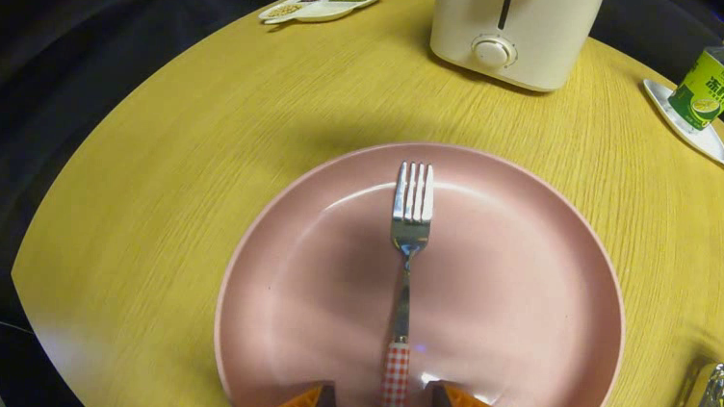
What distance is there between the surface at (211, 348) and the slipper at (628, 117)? I'd need a view that shows the slipper, and this one doesn't.
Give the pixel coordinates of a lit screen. I don't see any lit screen in this image.
Can the camera see the pink plate right now? Reply YES or NO. YES
Find a round yellow wooden table. Give the pixel, then the depth in m. (168, 201), 0.207 m
Where in the image do you see a silver fork, and how far from the camera (in m)? (403, 297), 0.144 m
